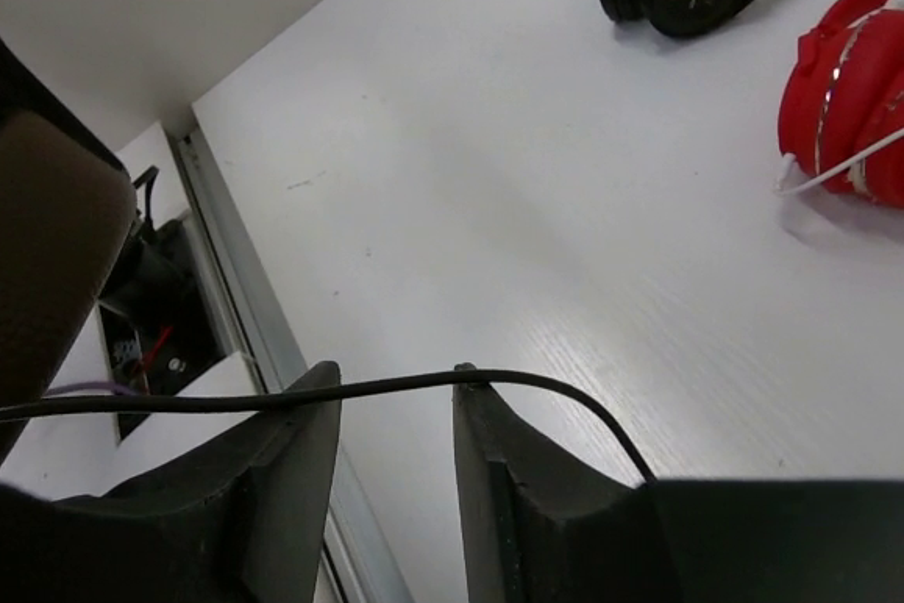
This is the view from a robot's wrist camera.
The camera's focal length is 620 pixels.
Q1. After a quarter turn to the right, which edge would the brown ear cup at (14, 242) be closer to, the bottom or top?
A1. top

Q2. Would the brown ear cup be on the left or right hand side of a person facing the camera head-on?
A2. right

